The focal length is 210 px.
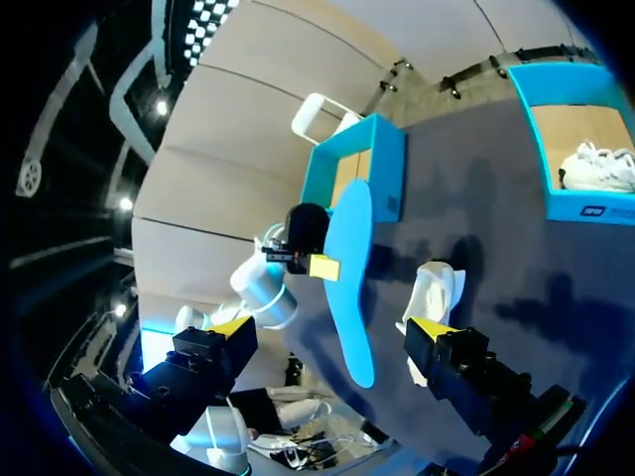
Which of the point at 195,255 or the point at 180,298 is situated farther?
the point at 180,298

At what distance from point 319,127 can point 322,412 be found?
2.447m

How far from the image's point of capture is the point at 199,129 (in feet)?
4.408

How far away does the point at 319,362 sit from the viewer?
0.749m

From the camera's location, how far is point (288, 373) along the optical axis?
2.262m

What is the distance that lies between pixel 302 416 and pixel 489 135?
1.619 meters

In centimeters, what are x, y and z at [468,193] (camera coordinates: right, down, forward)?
(32.6, -11.9, 41.0)

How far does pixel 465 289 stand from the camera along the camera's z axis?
15.12 inches

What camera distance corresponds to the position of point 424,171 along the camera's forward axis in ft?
1.728

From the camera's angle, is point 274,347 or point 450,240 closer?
point 450,240

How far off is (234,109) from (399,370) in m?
2.075

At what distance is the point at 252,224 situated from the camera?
1677 millimetres

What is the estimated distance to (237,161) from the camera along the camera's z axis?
164.3 cm

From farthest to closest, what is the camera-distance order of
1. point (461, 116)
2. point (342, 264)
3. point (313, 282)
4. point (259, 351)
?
point (259, 351) > point (313, 282) > point (461, 116) > point (342, 264)

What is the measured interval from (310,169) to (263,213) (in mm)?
1071

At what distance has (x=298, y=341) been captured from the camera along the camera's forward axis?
91.7 centimetres

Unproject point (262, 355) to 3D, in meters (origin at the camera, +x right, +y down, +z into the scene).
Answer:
(-0.783, 1.262, 2.031)
